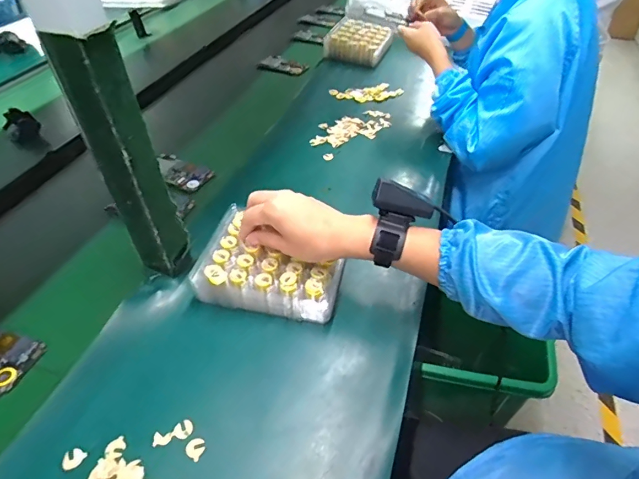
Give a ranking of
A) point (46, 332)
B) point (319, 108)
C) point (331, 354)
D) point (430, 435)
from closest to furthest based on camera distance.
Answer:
point (331, 354)
point (46, 332)
point (430, 435)
point (319, 108)

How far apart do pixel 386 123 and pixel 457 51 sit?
0.29m

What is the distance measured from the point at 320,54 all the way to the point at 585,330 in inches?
38.99

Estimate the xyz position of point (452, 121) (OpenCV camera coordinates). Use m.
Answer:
(0.258, -0.227, 0.795)

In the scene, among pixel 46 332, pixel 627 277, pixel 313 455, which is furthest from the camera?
pixel 46 332

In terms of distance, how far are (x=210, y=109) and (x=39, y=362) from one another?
1.31m

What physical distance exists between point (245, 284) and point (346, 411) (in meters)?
0.19

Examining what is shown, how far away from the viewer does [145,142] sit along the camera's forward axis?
44.8 cm

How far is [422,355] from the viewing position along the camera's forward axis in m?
1.07

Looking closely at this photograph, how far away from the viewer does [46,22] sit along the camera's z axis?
35.2 centimetres

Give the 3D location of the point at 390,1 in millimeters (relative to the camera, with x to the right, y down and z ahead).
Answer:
(212, -707, 1236)

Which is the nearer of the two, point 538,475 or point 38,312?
point 538,475

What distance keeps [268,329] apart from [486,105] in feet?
1.78

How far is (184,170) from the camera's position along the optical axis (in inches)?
30.11

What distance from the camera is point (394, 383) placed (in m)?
0.47

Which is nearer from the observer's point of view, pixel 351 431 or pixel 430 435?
pixel 351 431

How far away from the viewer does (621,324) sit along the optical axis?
1.066ft

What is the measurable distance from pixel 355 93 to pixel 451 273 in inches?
25.60

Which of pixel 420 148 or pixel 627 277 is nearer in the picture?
pixel 627 277

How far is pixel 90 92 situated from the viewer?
0.39m

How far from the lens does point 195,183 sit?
0.74 metres

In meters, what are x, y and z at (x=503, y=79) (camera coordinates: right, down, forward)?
(0.309, -0.269, 0.682)

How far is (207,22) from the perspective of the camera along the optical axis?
1.75m
